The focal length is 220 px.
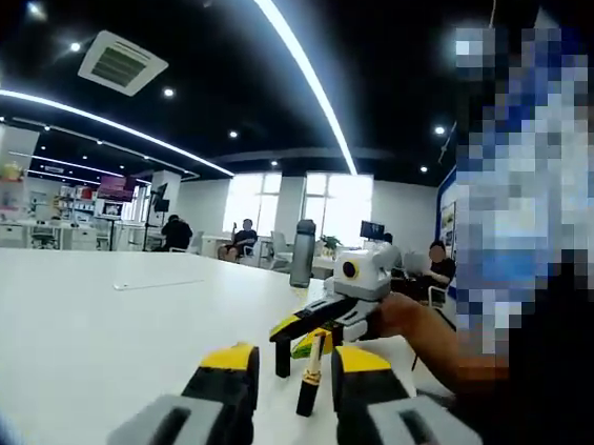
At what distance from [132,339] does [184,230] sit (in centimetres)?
340.8

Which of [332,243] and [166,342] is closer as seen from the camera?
[166,342]

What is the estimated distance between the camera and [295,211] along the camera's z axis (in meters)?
5.048

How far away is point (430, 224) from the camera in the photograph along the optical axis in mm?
3893

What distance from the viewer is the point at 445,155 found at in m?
3.049

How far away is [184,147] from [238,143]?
122.6 centimetres

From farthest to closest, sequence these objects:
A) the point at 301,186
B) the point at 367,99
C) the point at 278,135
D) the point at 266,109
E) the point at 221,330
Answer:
the point at 301,186
the point at 278,135
the point at 266,109
the point at 367,99
the point at 221,330

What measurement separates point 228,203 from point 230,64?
13.328 ft

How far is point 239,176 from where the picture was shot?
19.010ft

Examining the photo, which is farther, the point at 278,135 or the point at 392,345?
the point at 278,135

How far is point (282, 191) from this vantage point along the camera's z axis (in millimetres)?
5275

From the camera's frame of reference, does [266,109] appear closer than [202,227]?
Yes

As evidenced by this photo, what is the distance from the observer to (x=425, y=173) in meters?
3.908

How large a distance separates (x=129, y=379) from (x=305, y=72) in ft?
7.784

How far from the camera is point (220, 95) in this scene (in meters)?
2.650

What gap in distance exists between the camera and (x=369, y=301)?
0.266 m

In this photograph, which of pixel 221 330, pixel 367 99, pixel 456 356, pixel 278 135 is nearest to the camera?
pixel 456 356

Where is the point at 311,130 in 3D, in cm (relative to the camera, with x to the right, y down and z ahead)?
(24.8, -154.0, 350.3)

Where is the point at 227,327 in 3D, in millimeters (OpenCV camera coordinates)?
(-116, 173, 326)

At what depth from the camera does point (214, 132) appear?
3.694 metres

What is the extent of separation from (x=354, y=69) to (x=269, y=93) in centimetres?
118.2

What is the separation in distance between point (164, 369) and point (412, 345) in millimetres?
336

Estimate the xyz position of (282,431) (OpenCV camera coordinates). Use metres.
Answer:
(-0.011, 0.168, 0.119)
